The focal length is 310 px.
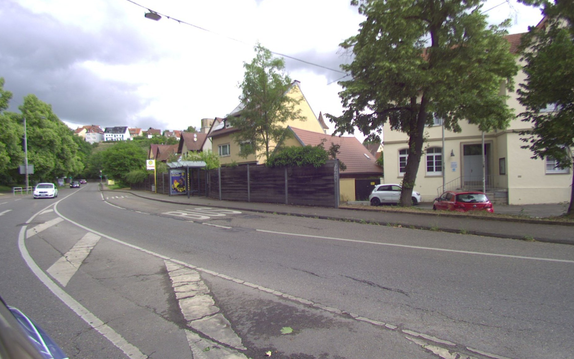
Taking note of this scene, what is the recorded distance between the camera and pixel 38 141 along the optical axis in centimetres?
4785

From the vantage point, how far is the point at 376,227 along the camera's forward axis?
30.5 ft

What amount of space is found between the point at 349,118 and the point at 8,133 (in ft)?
125

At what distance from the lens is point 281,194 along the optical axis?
15.7 m

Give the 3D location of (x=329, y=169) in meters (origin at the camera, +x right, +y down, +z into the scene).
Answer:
(1.86, -0.43, 13.51)

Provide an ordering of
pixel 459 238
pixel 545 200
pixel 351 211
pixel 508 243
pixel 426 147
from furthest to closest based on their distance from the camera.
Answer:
pixel 545 200
pixel 426 147
pixel 351 211
pixel 459 238
pixel 508 243

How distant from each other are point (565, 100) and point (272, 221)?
33.1 ft

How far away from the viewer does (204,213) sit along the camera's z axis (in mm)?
14275

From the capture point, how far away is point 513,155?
64.7 ft

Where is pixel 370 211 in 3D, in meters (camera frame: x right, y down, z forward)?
(3.25, 1.21, 12.15)

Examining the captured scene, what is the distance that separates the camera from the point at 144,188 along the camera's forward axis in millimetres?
40245

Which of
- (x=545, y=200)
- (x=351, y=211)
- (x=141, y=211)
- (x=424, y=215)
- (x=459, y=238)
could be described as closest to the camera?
(x=459, y=238)

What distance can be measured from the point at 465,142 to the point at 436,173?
2.90m

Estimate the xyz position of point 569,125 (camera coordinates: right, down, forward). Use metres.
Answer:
(7.26, -1.36, 8.06)

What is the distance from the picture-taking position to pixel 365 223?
9.92m

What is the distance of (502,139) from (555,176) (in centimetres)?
359

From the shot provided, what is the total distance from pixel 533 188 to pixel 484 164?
425 centimetres

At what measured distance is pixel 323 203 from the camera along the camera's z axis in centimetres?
1379

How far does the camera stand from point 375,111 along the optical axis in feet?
56.7

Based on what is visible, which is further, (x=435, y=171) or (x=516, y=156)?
(x=435, y=171)

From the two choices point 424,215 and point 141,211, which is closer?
point 424,215

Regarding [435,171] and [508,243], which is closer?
[508,243]

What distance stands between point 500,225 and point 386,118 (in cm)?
863
